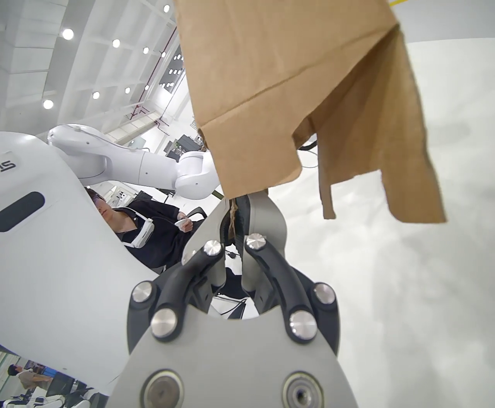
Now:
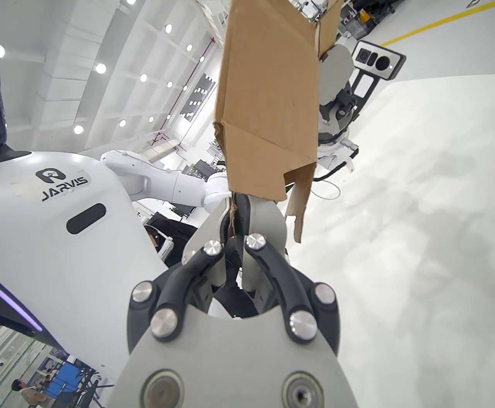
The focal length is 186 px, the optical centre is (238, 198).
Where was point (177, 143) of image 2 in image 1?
[158, 116]
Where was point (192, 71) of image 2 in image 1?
[170, 35]
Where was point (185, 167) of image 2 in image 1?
[168, 142]
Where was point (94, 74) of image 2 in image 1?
[61, 41]
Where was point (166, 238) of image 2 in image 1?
[146, 220]
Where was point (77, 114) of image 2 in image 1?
[45, 87]
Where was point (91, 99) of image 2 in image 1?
[59, 69]
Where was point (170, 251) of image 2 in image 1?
[151, 233]
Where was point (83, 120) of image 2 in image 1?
[52, 94]
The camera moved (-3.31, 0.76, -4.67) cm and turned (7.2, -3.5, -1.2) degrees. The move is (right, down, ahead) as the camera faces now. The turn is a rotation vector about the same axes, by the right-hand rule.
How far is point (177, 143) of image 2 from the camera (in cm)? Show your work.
In image 1: (158, 116)
Lens distortion: small
Corrected for the turn = (158, 116) rotated by (-7.2, 3.5, 1.2) degrees = (176, 143)
Parallax in x = 176 − 177 = -1 px, too small to triangulate
Depth by eye ≈ 659.4 cm
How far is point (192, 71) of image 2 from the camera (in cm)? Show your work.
In image 1: (170, 35)
Lens distortion: too large to triangulate
Depth by eye ≈ 641.4 cm
